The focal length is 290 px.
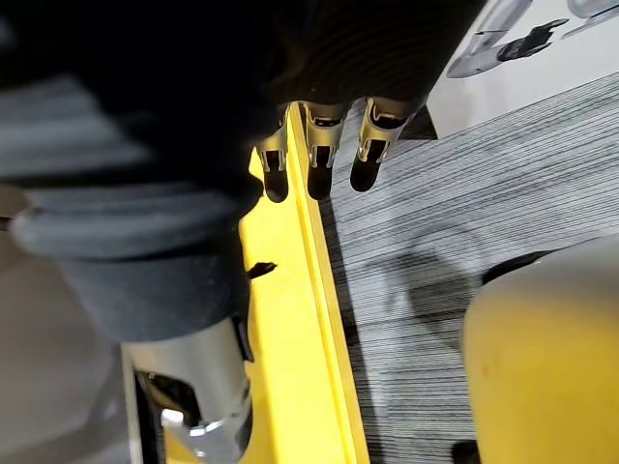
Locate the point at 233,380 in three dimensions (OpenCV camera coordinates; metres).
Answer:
(-0.017, 0.035, 0.076)

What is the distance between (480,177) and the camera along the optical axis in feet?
1.635

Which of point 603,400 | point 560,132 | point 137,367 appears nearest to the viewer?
point 137,367

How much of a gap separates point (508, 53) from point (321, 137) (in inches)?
13.17

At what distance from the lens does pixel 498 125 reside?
48.2cm

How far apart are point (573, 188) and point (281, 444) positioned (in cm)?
60.2

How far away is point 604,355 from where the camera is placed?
143 millimetres

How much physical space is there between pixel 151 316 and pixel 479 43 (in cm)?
39.5

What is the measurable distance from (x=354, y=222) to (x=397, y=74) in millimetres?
558

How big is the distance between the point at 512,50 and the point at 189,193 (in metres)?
0.422

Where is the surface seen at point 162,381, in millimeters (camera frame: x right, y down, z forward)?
(-33, 33, 70)

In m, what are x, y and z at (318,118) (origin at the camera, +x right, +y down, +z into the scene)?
(0.008, -0.052, 0.121)

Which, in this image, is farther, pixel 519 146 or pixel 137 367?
pixel 519 146

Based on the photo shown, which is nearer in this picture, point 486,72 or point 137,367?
point 137,367

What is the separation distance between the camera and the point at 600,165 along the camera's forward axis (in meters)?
0.419

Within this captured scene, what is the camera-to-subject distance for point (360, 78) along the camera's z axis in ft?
0.230

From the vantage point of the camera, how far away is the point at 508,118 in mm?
475

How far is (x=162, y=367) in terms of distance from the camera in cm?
6.8

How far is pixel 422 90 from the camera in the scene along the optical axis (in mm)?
80

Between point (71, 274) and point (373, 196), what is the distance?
585mm

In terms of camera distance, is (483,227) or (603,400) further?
(483,227)

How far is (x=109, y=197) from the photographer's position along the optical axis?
0.050 meters

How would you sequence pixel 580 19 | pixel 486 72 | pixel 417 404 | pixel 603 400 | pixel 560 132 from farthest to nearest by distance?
pixel 417 404, pixel 560 132, pixel 486 72, pixel 580 19, pixel 603 400
